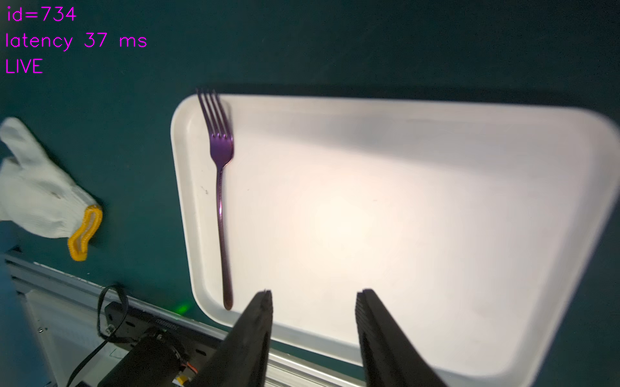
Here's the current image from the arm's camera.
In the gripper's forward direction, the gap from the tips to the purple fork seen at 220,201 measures eleven centimetres.
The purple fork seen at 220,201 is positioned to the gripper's left.
